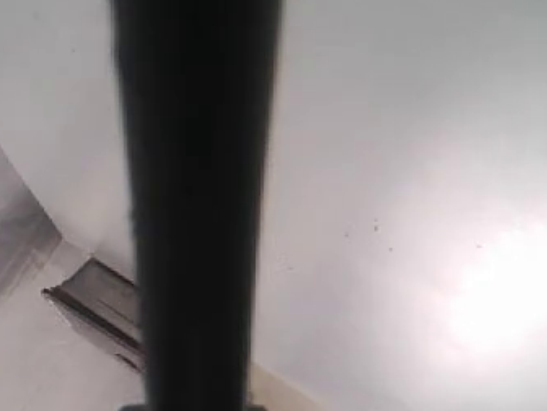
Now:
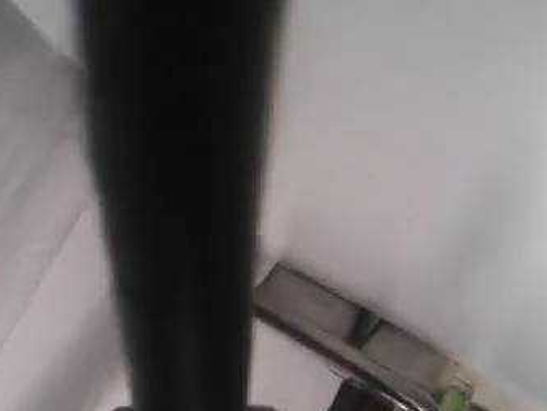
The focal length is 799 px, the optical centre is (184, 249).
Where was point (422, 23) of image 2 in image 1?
out of view
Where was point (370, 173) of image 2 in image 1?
[103, 66]
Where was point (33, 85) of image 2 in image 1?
out of view
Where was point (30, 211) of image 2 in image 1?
out of view
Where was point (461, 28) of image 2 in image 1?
out of view
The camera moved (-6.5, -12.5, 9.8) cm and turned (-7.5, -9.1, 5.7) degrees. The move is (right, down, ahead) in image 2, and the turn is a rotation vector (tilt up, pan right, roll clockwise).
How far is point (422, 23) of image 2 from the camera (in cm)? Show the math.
Match in image 1: out of view, so can't triangulate
Depth by eye ≈ 19.2 cm
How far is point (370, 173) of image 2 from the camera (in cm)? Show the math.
Match in image 1: (103, 66)
Lens distortion: small
Corrected for the turn = (103, 66) rotated by (7.5, 9.1, -5.7) degrees = (206, -44)
Disparity in y = -44 − 173 = -217 px
Pixels from centre = -44 − 249 = -293 px
Depth = (focal length × move down − pixels from centre × move ahead) ÷ disparity = (799 × (-12.5) − (-293) × 9.8) ÷ (-217) = (-9987.5 − (-2871.4)) ÷ (-217) = -7116.1 ÷ (-217) = 32.8 cm
